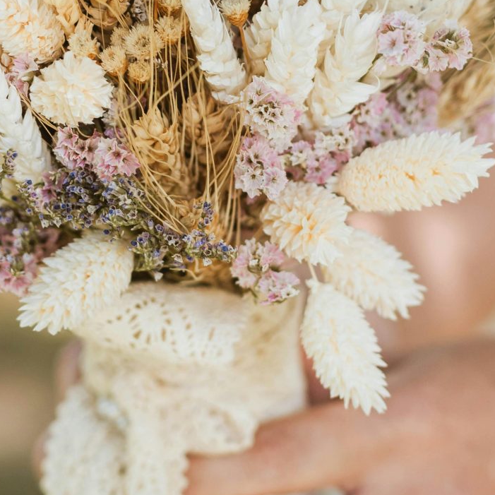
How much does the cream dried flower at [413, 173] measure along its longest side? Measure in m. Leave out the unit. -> 0.040
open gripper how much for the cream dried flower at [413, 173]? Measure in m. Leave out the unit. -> 0.019
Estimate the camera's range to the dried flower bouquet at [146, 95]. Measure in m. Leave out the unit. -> 0.553
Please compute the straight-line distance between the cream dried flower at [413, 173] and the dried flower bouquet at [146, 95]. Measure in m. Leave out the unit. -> 0.072
